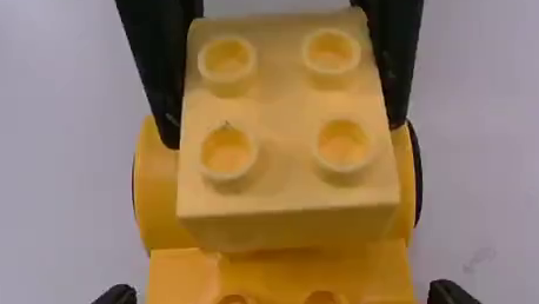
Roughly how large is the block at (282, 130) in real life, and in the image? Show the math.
Actual size ≈ 4.0 cm
Edges: (275, 16), (291, 246)
Size in pixels = √((291 - 275)² + (246 - 16)²) = 231 px
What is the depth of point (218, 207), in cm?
6.6
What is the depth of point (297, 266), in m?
0.09
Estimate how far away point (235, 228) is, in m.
0.07
